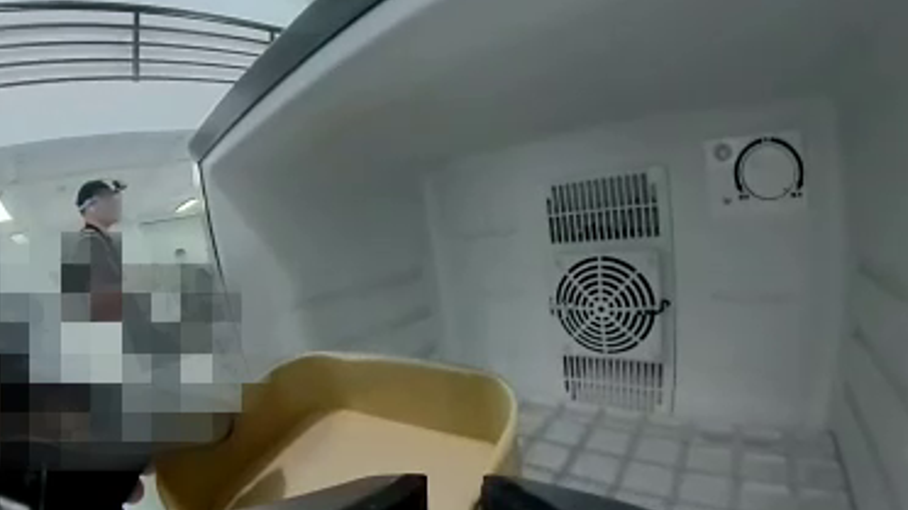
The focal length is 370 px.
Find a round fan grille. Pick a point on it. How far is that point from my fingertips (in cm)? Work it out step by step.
Where the fingertips would meet: pixel (427, 472), depth ≈ 10.7 cm
Round fan grille: pixel (604, 303), depth ≈ 27.1 cm
Forward = object depth − fingertip depth = 27.1 − 10.7 = 16.4 cm
Right of the fingertips ≈ 12.5 cm
Down from the fingertips ≈ -5.0 cm
Distance = √(forward² + right² + down²) = √(16.4² + 12.5² + (-5.0)²) = 21.2 cm
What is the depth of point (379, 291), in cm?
32.7
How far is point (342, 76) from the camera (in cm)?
12.1
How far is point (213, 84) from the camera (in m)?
3.010
